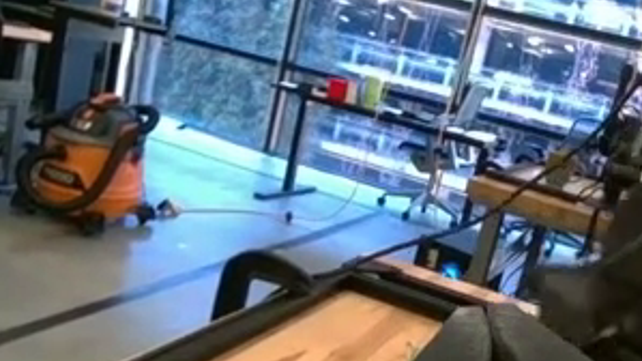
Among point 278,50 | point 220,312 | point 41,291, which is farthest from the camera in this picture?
point 278,50

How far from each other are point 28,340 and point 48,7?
2.202m

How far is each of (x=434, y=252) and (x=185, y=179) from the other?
2.205 meters

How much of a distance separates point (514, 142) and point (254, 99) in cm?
187.4

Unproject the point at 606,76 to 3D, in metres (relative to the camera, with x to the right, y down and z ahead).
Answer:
(1.715, -0.632, 4.011)

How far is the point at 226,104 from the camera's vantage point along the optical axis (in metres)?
5.125

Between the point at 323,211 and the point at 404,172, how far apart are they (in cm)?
59.2

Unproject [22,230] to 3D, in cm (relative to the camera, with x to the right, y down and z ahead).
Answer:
(-124.4, 21.9, 315.5)

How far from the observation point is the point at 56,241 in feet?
10.194

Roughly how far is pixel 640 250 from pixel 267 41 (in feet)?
15.399

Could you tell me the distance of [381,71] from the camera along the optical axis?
4.624 meters

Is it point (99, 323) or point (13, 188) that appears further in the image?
point (13, 188)

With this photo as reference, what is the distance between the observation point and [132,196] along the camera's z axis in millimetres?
3420

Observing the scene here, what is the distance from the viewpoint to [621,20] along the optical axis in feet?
13.023

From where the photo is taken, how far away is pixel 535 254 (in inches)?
91.70

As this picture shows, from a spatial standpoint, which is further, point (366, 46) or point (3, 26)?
point (366, 46)

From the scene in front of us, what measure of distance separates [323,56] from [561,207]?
3158 millimetres

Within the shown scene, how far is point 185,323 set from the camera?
253.0 centimetres

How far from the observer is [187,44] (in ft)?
17.276

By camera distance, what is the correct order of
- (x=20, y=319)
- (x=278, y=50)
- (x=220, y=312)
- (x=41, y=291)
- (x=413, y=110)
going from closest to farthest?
(x=220, y=312) → (x=20, y=319) → (x=41, y=291) → (x=413, y=110) → (x=278, y=50)

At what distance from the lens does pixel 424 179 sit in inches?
172.28

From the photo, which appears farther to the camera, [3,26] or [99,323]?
[3,26]

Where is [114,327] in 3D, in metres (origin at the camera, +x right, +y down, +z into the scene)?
(-0.668, 0.487, 2.397)
